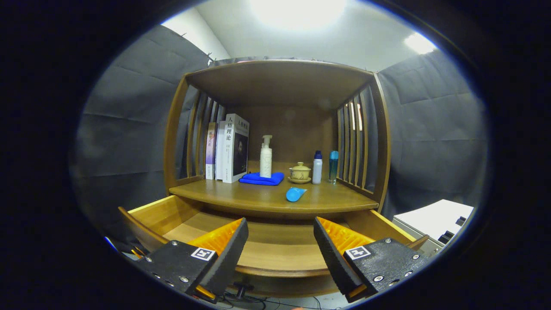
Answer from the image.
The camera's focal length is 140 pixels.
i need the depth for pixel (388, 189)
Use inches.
around 33.5 in
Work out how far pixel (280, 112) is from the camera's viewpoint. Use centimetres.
around 60.7 cm
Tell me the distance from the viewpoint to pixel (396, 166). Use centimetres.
around 78.5 cm
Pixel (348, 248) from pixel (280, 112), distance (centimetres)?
around 62.6 cm
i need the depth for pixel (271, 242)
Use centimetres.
around 27.6 cm
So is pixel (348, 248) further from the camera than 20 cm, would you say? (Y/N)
N
